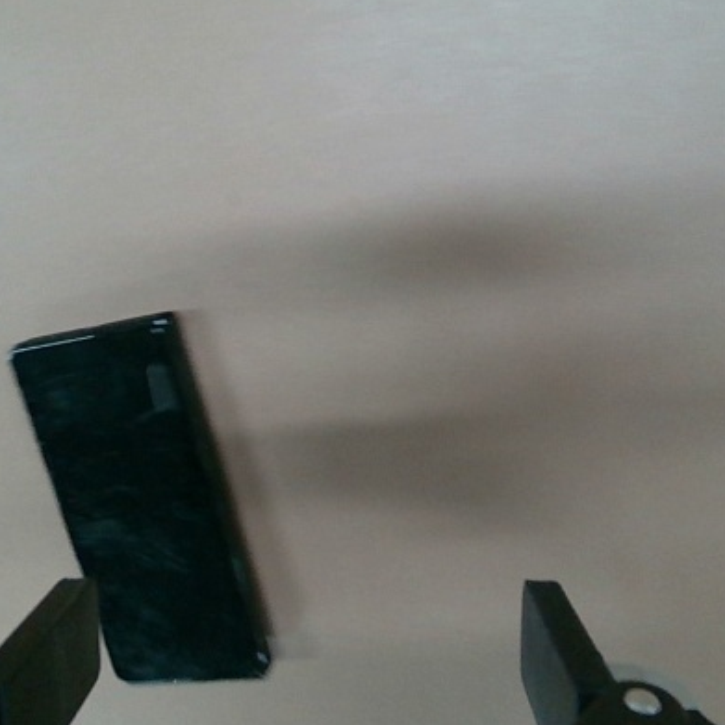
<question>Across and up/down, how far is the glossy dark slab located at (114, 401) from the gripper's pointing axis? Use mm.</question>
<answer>Move 83 millimeters left and 23 millimeters up.</answer>
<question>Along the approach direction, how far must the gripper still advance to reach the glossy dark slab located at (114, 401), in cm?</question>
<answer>Estimated 11.4 centimeters.</answer>
